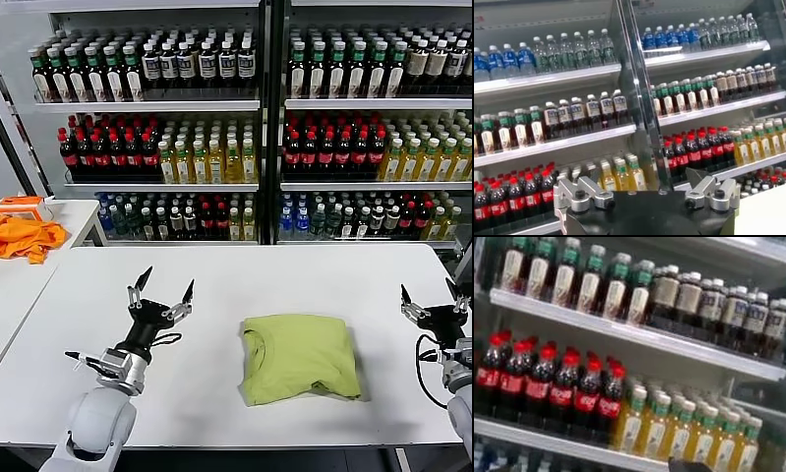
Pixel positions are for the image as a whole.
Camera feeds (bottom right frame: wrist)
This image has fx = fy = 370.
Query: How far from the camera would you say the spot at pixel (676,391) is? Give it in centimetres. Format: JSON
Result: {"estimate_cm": 124}
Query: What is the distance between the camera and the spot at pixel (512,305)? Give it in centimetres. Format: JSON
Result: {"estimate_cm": 99}
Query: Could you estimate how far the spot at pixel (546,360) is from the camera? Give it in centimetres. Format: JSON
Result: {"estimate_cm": 103}
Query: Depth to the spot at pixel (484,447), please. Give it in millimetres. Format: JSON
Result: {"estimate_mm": 1141}
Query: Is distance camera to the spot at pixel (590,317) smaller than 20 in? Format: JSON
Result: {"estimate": false}
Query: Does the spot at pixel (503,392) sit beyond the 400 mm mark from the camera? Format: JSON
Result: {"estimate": true}
